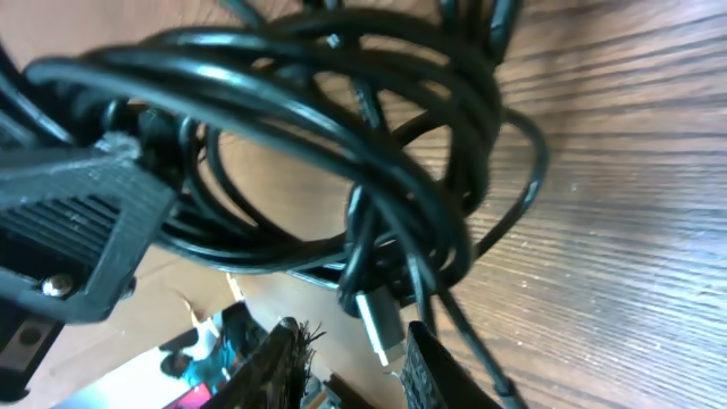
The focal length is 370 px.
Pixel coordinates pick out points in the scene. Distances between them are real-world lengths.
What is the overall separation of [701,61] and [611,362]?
126 mm

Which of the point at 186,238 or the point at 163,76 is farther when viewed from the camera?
the point at 186,238

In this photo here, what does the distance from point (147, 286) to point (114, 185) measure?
0.836 m

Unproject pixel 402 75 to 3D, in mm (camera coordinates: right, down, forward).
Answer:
(9, -26, 75)

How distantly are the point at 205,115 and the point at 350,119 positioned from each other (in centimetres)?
2.6

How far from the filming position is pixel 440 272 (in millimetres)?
95

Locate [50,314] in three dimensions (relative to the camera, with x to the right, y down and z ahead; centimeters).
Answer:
(-9.7, 3.5, 11.4)

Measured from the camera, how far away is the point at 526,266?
0.576 feet

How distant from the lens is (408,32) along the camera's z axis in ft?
0.254

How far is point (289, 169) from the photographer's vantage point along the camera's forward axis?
34.4 centimetres

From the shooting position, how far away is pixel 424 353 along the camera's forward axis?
74mm

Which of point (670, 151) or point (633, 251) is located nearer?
point (670, 151)

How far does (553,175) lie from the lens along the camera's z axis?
0.146m

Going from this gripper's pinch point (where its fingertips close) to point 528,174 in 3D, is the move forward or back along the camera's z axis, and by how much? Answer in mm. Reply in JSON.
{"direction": "forward", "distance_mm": 60}

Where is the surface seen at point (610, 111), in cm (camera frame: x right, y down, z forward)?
(8.3, -3.0, 12.2)

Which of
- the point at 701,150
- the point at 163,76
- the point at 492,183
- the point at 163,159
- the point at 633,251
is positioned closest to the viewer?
the point at 163,76

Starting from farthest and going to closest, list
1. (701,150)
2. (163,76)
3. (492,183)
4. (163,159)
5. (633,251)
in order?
1. (492,183)
2. (633,251)
3. (701,150)
4. (163,159)
5. (163,76)

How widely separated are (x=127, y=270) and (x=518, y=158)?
14.8 centimetres

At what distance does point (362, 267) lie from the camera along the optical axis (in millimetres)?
98

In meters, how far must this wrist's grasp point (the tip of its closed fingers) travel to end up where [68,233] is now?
0.082

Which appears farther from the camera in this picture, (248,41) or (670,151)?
(670,151)

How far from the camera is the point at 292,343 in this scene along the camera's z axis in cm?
7.8

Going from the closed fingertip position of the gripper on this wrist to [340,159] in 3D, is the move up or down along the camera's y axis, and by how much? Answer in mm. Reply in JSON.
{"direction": "up", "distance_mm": 43}

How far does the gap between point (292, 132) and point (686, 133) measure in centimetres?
11.7

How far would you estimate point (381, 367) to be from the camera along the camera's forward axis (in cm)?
37.1

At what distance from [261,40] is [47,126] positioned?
0.173 ft

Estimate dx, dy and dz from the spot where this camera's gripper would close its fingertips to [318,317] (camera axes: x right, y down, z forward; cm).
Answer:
(-5.2, 10.8, 36.3)
